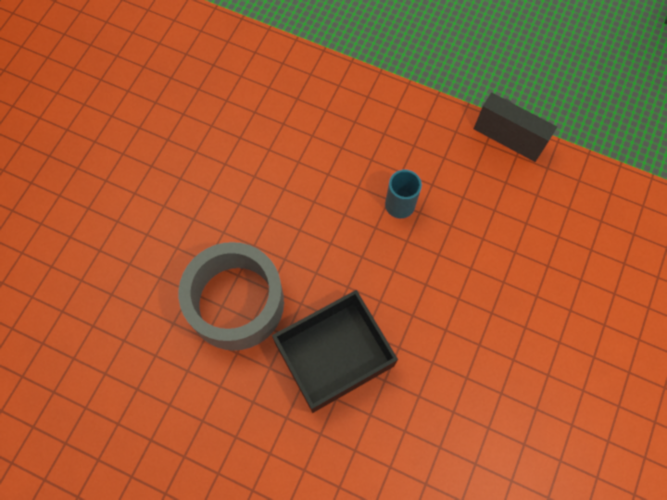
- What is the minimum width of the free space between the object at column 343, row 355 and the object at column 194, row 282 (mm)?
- 10 mm
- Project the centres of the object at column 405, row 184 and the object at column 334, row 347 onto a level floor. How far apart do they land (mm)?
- 181 mm
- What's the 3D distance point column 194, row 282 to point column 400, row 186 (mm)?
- 241 mm
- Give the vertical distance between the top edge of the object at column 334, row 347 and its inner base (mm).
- 38 mm
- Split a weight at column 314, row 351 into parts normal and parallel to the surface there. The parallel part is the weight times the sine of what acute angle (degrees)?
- 0°
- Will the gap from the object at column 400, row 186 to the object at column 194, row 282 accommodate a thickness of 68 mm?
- yes
